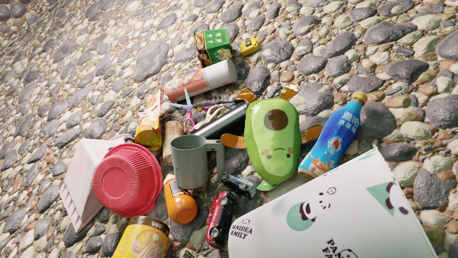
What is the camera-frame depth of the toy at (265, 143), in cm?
71.9
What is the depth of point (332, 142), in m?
0.64
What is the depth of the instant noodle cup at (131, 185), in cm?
81.6
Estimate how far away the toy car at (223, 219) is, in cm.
69.5
